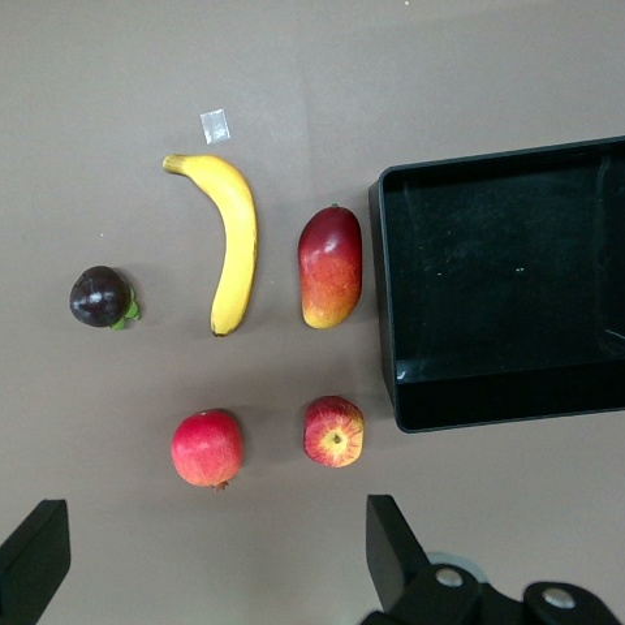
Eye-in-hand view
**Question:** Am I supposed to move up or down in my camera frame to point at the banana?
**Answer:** Up.

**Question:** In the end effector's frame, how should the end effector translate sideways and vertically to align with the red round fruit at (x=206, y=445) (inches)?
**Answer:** Left by 1.5 in; down by 3.9 in.

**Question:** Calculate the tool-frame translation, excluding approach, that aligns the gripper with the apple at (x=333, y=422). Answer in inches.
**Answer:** Right by 3.6 in; down by 2.9 in.

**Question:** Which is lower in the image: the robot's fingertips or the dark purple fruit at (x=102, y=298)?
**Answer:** The robot's fingertips.

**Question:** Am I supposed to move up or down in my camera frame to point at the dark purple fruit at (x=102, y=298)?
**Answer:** Up.

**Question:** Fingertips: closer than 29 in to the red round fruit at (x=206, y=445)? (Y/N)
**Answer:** Y.

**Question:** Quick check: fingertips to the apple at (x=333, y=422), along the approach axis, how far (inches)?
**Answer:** 13.4 in.

